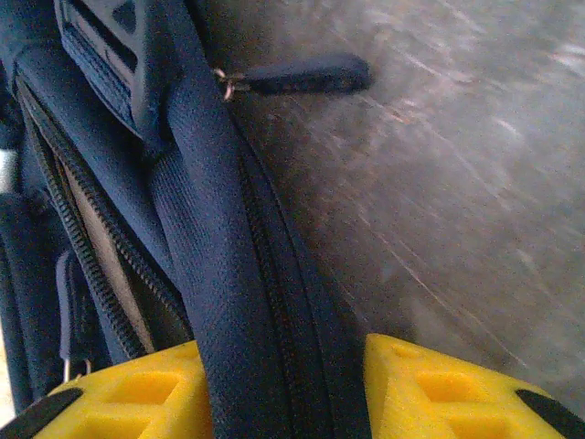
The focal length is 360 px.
Find the depth of the surface at <86, 154>. Close to 10.0 cm.
Find the depth of the surface at <534, 156>. Close to 6.5 cm.
Find the depth of the surface at <175, 204>. Close to 8.7 cm.
Find the depth of the surface at <258, 141>. Close to 12.2 cm.
Find the depth of the surface at <495, 358>. Close to 7.9 cm.
Find the depth of the surface at <155, 274>. Close to 9.5 cm.
What's the distance from my viewpoint to the surface at <417, 350>? About 7.9 cm.
